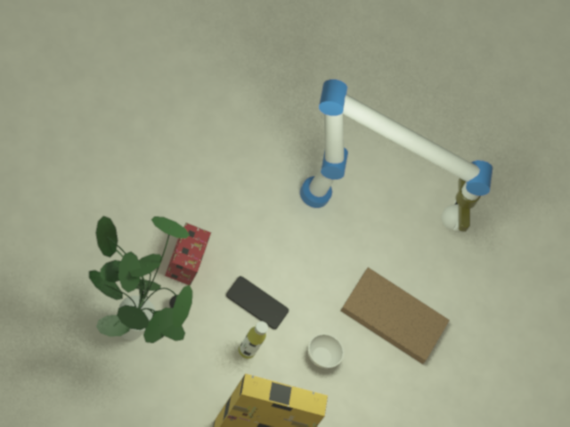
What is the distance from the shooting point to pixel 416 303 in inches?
216.13

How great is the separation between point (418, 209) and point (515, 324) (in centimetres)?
39.6

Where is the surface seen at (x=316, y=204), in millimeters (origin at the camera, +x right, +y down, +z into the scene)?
(82, -24, 5548)

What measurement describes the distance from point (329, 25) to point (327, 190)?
0.561m

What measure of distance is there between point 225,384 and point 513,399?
75.9 cm

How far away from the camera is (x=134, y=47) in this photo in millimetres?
5648

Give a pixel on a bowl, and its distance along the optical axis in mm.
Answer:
[325, 350], 5373 mm

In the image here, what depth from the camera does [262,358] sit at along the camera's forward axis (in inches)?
209.32

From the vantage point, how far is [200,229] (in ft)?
17.558

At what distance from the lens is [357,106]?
17.085 feet

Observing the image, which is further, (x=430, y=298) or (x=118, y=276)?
(x=430, y=298)

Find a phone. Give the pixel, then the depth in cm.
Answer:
(257, 302), 537.8 cm

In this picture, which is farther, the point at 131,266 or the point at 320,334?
the point at 320,334

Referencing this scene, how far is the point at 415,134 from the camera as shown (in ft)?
17.347

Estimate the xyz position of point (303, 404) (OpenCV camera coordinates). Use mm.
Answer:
(42, 442, 4967)

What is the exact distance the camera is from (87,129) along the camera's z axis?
5.487 metres

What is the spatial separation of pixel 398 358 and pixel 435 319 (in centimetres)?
14.7

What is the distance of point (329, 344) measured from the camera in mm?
5374
